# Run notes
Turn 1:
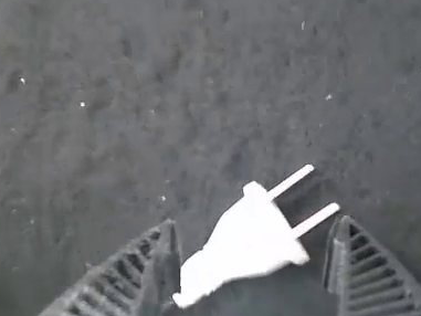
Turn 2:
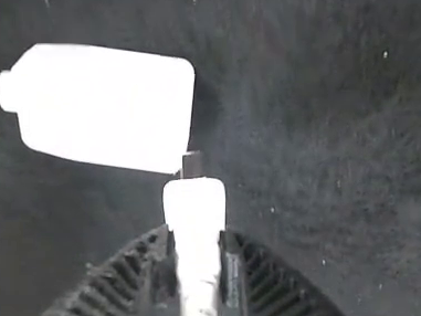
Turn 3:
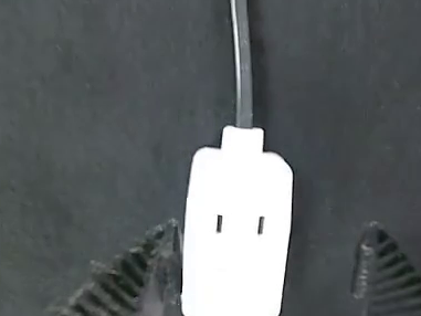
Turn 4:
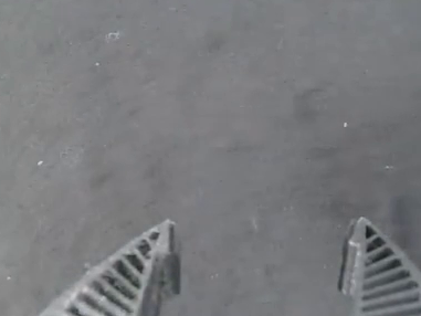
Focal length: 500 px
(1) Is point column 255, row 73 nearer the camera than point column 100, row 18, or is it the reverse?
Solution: Point column 255, row 73.
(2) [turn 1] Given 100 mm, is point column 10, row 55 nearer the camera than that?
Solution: No.
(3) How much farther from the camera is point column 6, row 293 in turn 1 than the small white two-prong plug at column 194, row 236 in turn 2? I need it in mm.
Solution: 42 mm.
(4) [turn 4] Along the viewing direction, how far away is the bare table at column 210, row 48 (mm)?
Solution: Around 200 mm.
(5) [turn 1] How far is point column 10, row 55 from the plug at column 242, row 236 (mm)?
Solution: Around 115 mm.
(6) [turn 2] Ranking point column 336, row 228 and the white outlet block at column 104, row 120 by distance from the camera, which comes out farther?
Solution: Point column 336, row 228.
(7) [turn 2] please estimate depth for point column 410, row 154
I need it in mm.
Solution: Around 166 mm.
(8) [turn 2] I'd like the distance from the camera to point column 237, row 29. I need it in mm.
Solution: Around 145 mm.
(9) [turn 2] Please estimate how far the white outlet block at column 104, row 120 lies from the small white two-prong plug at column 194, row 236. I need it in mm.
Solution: Around 42 mm.
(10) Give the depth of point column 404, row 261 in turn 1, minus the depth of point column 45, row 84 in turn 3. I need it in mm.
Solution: -22 mm.
